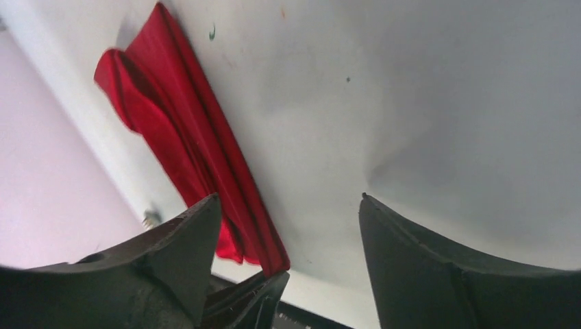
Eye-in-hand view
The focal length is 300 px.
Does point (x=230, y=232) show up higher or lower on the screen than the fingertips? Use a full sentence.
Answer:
In the frame, point (x=230, y=232) appears lower than the fingertips.
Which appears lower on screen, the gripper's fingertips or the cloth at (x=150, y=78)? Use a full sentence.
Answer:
In the picture, the gripper's fingertips appear lower than the cloth at (x=150, y=78).
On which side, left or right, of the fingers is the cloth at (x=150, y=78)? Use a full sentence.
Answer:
In the photo, the cloth at (x=150, y=78) is found to the left of the gripper.
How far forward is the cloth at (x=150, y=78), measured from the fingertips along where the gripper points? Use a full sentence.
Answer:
The approach depth from the fingertips to the cloth at (x=150, y=78) is about 14.1 cm.
